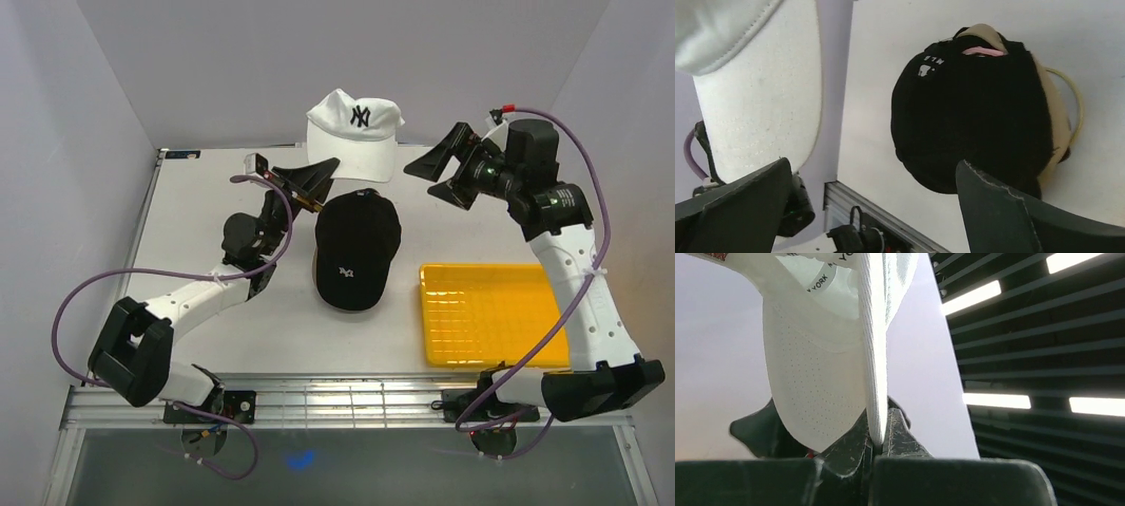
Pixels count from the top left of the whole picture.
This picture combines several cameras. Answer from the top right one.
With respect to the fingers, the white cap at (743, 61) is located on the left.
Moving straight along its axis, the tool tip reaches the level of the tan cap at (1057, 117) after 10.0 centimeters.
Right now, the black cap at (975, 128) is 14.4 centimeters from the gripper tips.
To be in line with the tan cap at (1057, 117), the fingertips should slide 16.4 centimeters to the right.
